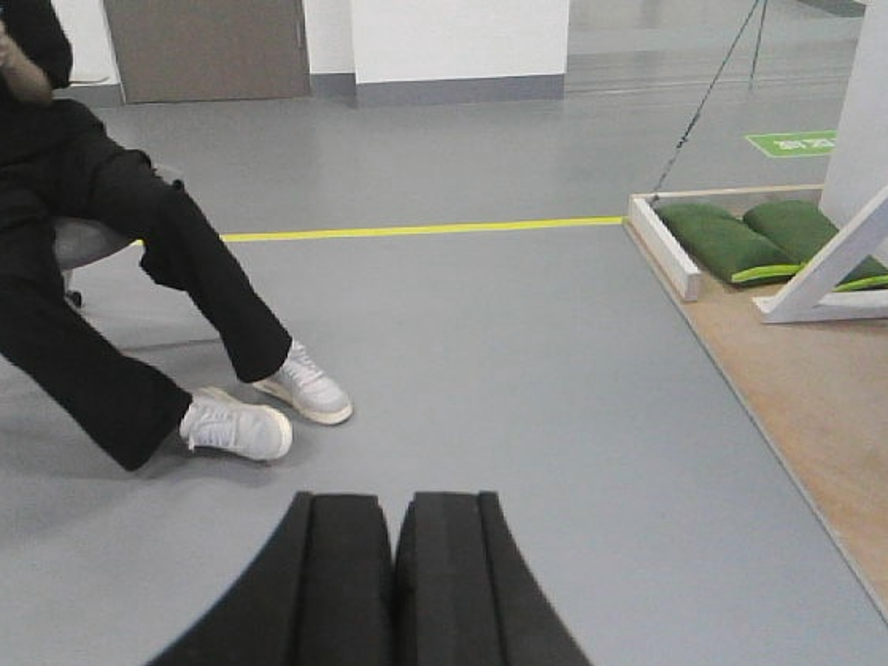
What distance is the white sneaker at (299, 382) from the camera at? 63.8 in
